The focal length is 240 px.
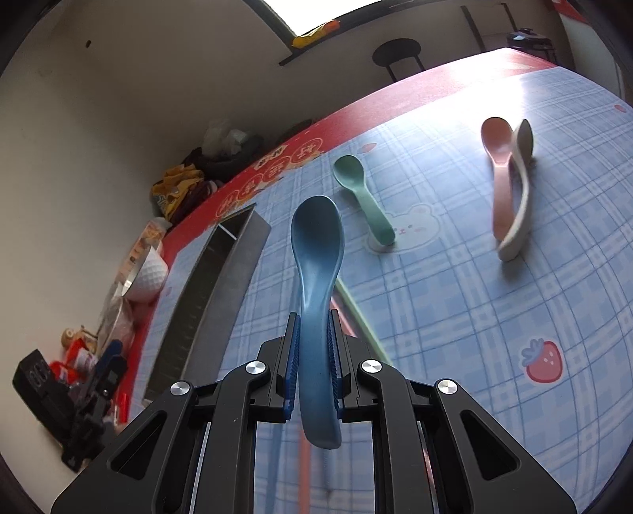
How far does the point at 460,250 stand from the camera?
0.15 m

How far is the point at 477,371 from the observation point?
4.04 inches

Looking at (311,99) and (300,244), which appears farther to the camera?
(311,99)

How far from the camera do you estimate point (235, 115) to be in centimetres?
107.4

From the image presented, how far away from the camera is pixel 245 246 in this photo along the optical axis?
0.28 meters

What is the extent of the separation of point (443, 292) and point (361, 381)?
0.331ft

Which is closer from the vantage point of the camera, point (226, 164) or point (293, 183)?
point (293, 183)

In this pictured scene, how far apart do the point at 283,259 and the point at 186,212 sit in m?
0.74

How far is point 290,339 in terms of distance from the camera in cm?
9.7

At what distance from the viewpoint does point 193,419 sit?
61mm

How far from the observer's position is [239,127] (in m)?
1.13

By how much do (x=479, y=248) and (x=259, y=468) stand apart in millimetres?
229

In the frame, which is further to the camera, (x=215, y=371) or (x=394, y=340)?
(x=215, y=371)

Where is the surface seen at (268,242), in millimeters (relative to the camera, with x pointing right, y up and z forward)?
(-54, 25, 305)

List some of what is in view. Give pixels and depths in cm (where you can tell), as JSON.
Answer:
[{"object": "dark blue spoon", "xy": [317, 253], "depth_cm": 14.5}, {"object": "beige spoon", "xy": [525, 205]}, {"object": "tray", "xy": [222, 277], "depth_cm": 24.5}, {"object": "pink spoon", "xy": [497, 158], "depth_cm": 15.0}, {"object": "green spoon", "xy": [362, 194], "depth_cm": 21.7}]

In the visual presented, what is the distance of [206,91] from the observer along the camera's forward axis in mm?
958

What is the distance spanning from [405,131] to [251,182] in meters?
0.34

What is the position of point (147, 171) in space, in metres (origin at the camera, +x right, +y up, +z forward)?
(-0.819, 0.456, 0.959)
